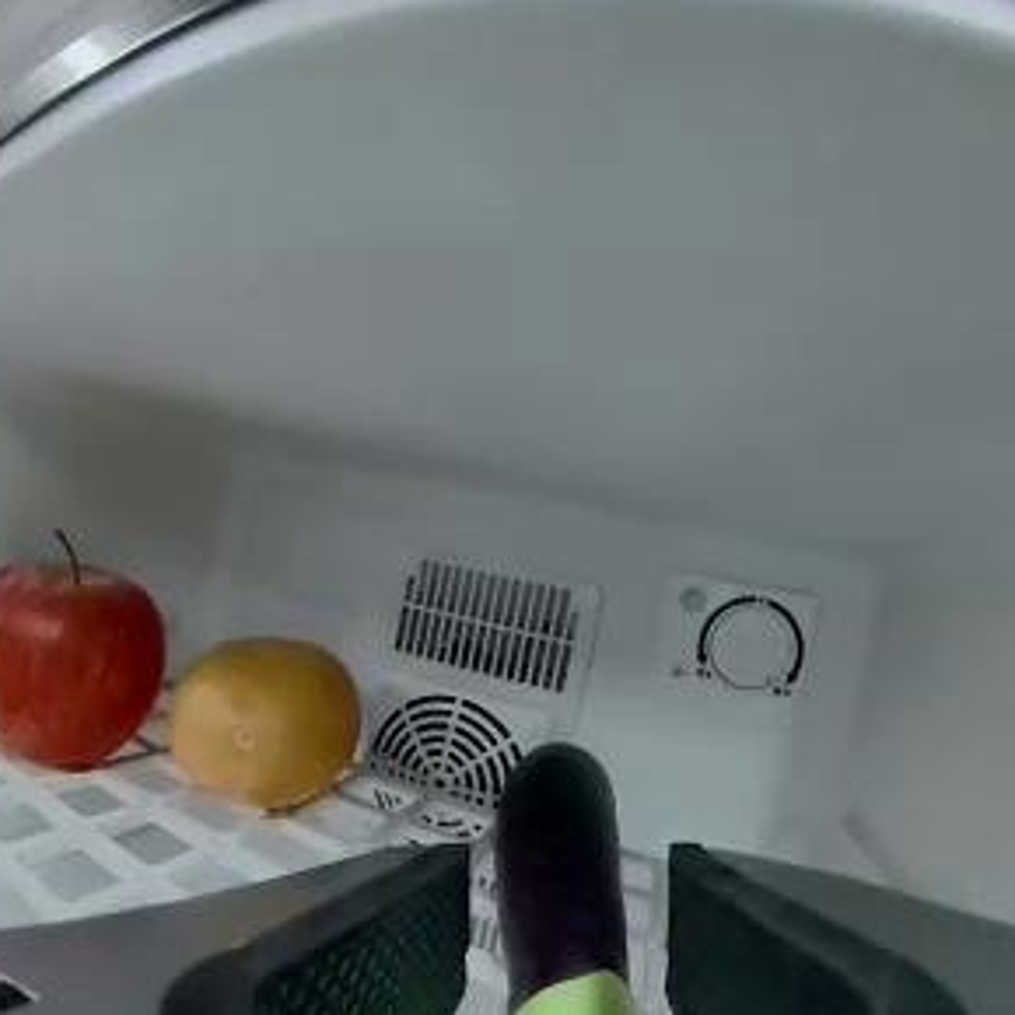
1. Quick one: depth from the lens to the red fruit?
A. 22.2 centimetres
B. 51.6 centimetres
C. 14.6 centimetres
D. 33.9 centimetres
C
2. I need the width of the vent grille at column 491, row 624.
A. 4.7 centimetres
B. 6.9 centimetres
A
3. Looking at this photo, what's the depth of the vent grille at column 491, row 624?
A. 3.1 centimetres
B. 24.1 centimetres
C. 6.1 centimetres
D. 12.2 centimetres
B
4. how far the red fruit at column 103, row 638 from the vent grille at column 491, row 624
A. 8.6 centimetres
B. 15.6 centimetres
B
